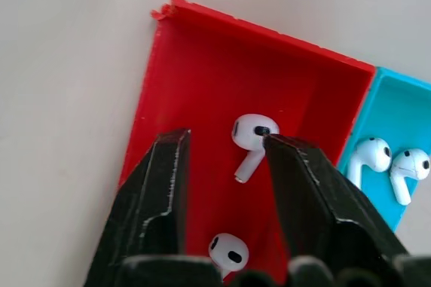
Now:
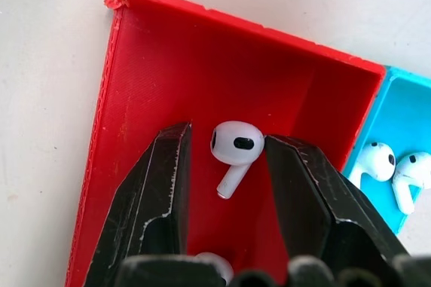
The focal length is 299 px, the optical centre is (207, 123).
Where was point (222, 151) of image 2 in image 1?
[243, 138]
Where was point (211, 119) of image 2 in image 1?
[233, 112]
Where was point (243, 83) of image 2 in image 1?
[260, 83]
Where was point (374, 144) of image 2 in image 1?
[372, 138]
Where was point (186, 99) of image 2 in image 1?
[212, 95]
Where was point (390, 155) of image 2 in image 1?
[386, 148]
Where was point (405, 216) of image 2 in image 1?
[403, 207]
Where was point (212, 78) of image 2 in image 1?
[235, 78]
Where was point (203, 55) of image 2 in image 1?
[227, 58]
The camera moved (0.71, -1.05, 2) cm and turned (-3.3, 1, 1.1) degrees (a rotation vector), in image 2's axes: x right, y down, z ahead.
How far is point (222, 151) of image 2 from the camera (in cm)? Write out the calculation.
Match in image 1: (243, 138)
Lens distortion: small
With the camera's turn undone = (243, 138) rotated by (3.3, -1, -1.1) degrees = (238, 120)
Disparity in y = 120 - 151 = -31 px
Pixels from centre = 120 - 123 = -3 px
Depth = (focal length * move down - pixels from centre * move ahead) / disparity = (299 * (-1.05) - (-3) * 2) / (-31) = (-313.95 - (-6)) / (-31) = -307.95 / (-31) = 9.9 cm
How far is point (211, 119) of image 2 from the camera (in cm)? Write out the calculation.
Match in image 1: (233, 112)
Lens distortion: small
With the camera's turn undone = (233, 112) rotated by (3.3, -1, -1.1) degrees = (227, 94)
Disparity in y = 94 - 119 = -25 px
Pixels from centre = 94 - 123 = -29 px
Depth = (focal length * move down - pixels from centre * move ahead) / disparity = (299 * (-1.05) - (-29) * 2) / (-25) = (-313.95 - (-58)) / (-25) = -255.95 / (-25) = 10.2 cm
